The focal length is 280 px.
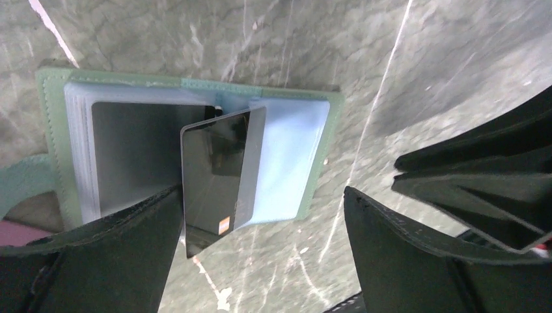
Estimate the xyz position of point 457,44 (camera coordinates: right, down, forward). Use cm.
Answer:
(13.5, -8.4, 20.6)

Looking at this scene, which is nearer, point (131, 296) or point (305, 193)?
point (131, 296)

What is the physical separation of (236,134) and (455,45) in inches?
7.02

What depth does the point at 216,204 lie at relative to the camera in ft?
0.525

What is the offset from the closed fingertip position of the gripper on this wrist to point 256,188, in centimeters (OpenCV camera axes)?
(-0.6, 0.2, 3.0)

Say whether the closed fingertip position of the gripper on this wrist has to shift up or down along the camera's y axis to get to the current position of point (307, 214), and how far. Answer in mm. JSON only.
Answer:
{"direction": "down", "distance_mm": 29}

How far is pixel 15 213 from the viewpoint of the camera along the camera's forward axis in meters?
0.144

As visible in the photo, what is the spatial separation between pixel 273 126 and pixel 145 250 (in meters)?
0.093

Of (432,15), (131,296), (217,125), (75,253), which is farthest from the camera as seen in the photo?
(432,15)

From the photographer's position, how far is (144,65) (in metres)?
0.133

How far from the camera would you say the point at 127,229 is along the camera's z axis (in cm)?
9.1

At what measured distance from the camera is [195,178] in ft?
0.461

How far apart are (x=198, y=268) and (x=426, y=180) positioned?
0.175m

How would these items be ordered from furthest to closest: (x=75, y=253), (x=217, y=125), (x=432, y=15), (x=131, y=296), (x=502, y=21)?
(x=502, y=21) > (x=432, y=15) > (x=217, y=125) > (x=131, y=296) > (x=75, y=253)

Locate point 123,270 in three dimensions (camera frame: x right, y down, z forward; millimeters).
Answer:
(-48, 36, 89)

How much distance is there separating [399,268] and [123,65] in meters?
0.140

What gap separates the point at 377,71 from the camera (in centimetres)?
18.9

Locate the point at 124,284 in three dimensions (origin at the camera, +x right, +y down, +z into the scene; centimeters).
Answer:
(-4.8, 4.0, 8.9)

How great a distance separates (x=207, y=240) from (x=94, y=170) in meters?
0.074

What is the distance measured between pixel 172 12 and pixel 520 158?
0.185 m

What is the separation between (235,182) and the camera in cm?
16.3

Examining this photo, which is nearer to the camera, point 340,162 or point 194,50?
point 194,50

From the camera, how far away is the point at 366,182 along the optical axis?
0.245 meters

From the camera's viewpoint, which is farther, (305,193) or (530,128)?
(305,193)

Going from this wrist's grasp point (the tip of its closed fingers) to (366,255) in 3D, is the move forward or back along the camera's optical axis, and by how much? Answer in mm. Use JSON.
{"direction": "back", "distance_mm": 37}

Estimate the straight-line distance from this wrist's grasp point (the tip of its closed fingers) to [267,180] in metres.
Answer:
0.034

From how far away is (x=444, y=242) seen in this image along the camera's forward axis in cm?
7.7
